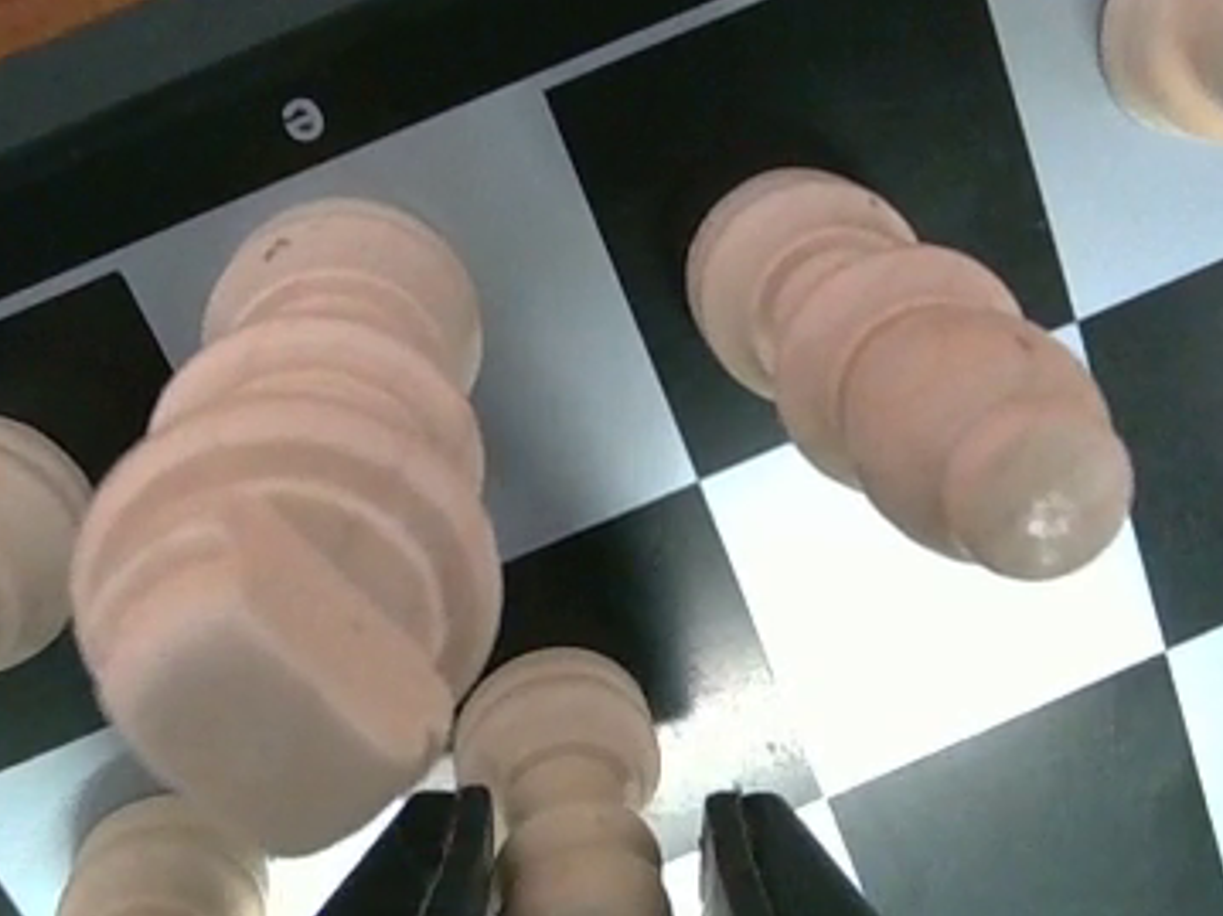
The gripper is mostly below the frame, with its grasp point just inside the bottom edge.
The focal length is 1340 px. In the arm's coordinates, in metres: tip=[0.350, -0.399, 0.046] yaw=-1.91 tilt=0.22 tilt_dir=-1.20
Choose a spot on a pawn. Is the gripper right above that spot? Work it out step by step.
Pawn: pixel (556, 740)
Where the gripper would land: (603, 871)
Offset right in the image ≈ -0.003 m
Offset up in the image ≈ 0.008 m
Image right, in the arm's axes = (cos(yaw), sin(yaw)) = (cos(-1.91), sin(-1.91)) = (-0.333, -0.943)
Image up, in the arm's axes = (-sin(yaw), cos(yaw)) = (0.943, -0.333)
Move = offset right × image right + offset up × image up = -0.003 × (-0.333, -0.943) + 0.008 × (0.943, -0.333) = (0.009, 0.000) m
New position = tip + move = (0.350, -0.399) + (0.009, 0.000) = (0.359, -0.399) m
Distance to move = √(0.009² + 0.000²) = 0.009 m
Lined up (within 0.02 m)? 0.009 < 0.02, so yes
